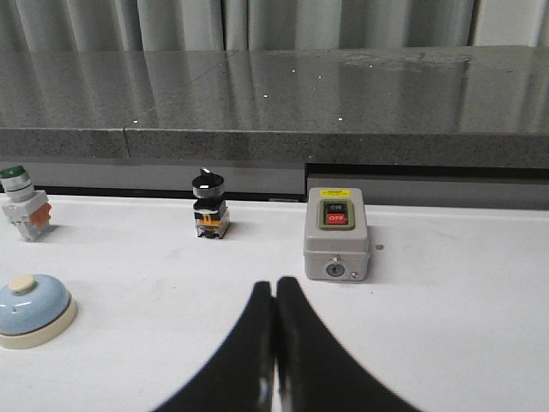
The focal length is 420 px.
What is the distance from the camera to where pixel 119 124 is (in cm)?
53.5

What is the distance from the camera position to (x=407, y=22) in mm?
998

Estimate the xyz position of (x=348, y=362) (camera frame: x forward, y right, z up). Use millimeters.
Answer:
(74, 13, -29)

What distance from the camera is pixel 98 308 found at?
377 millimetres

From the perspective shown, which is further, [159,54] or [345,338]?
[159,54]

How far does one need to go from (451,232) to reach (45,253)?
437 mm

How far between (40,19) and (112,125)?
0.822 metres

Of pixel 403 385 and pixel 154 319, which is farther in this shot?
pixel 154 319

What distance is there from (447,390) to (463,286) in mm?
119

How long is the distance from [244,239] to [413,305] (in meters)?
0.189

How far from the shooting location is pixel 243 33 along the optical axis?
104.2 centimetres

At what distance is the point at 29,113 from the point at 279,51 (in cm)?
61.0

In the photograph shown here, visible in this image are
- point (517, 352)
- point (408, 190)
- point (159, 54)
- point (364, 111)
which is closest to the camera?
point (517, 352)

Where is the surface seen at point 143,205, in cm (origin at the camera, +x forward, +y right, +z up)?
(54.5, -16.5, -1.2)

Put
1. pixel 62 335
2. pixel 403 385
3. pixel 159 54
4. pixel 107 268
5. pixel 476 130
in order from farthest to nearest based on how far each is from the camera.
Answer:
pixel 159 54 > pixel 476 130 > pixel 107 268 > pixel 62 335 > pixel 403 385

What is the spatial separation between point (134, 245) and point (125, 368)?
17.1cm

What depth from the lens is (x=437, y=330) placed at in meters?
0.338

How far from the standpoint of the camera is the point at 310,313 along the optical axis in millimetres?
92

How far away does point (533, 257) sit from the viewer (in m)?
0.416

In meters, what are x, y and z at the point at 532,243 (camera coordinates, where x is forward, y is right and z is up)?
(0.439, 0.268, -0.049)

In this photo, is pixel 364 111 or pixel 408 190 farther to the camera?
pixel 364 111

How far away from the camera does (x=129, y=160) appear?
543mm

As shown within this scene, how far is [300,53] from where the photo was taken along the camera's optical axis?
0.992 meters
